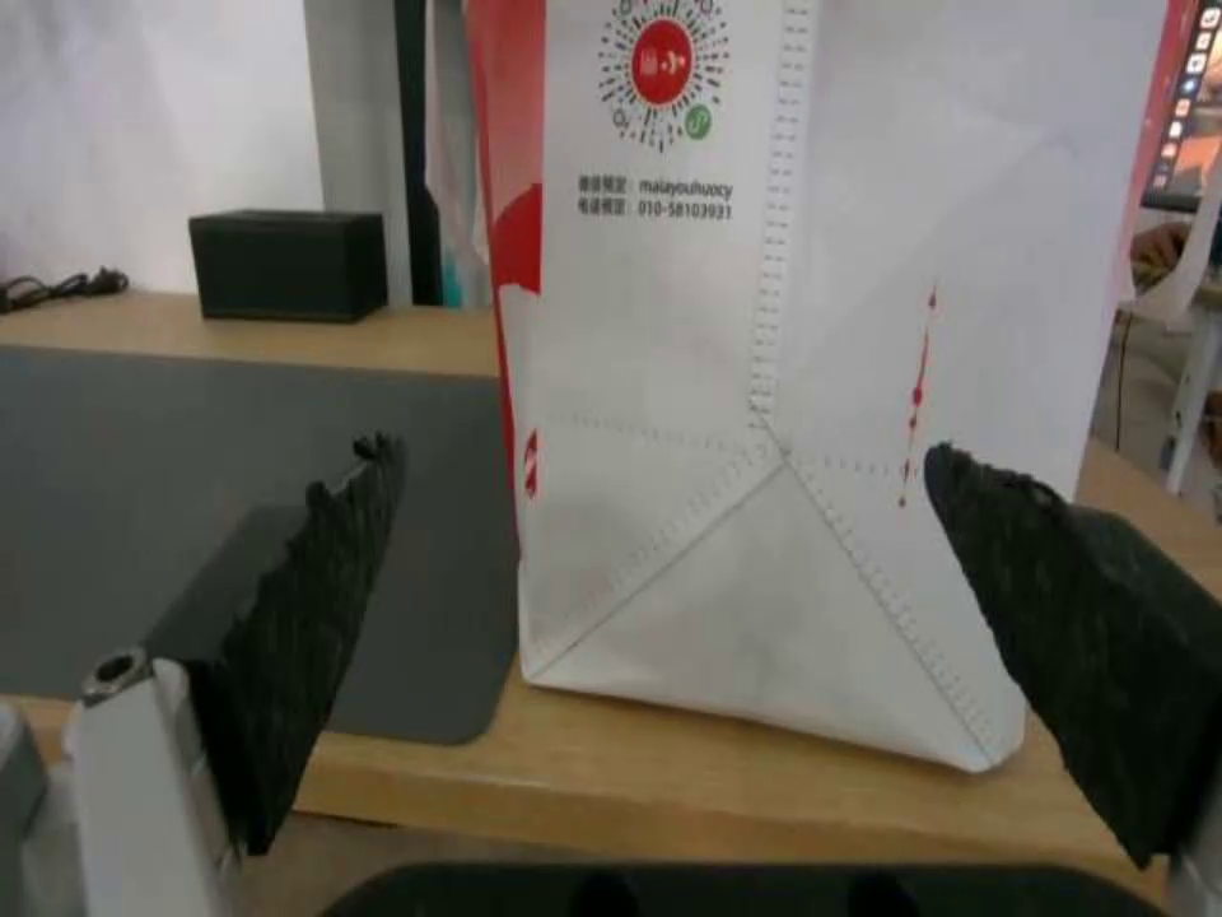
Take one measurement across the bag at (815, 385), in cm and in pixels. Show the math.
True size ≈ 21.2 cm
Edges: (505, 385), (1096, 385)
Size in the image = 1096 - 505 = 591 px
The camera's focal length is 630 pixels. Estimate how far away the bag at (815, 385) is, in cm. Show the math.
Distance = focal length * true size / size in the image = 630 * 21.2 / 591 = 22.6 cm
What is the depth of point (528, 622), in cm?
27.1
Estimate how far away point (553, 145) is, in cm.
22.4
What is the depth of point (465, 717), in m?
0.264
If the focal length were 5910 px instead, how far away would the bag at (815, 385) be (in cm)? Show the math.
Distance = focal length * true size / size in the image = 5910 * 21.2 / 591 = 212.0 cm
